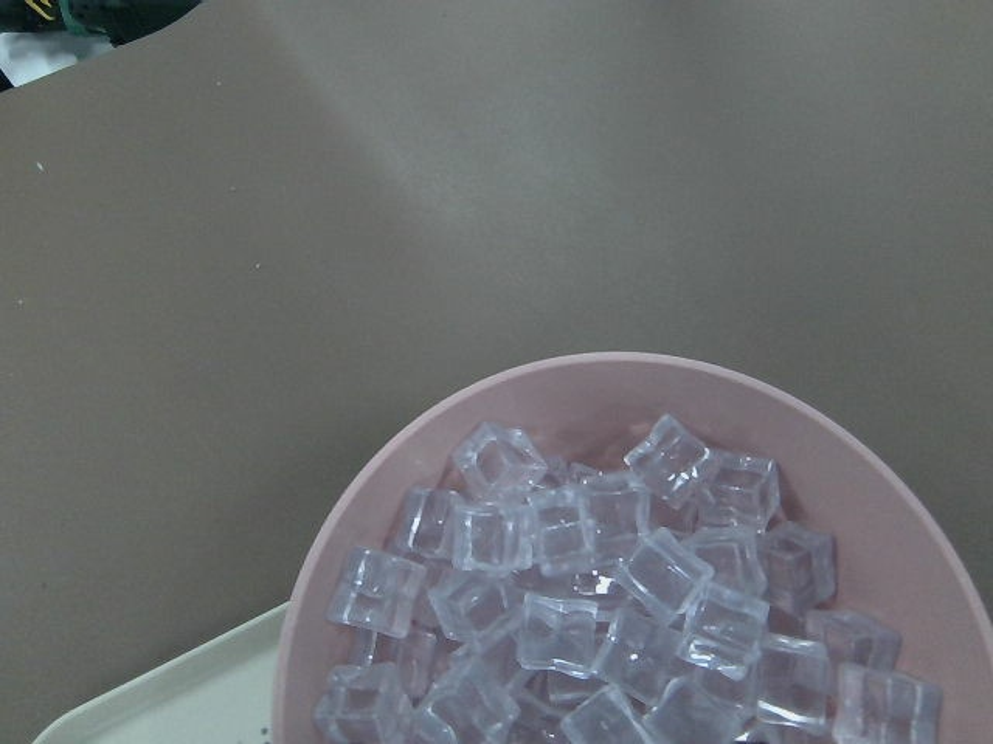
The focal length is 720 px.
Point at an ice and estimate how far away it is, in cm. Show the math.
Location: (377, 589)
Endpoints: (340, 581), (412, 603)
Size in the image = √((412 - 340)² + (603 - 581)²) = 75 px
True size ≈ 2.5 cm
Distance from the camera = focal length · true size / size in the image = 720 · 2.5 / 75 = 24.0 cm
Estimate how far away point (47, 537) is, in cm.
31.8
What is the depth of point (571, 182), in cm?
40.0
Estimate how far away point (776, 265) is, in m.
0.372
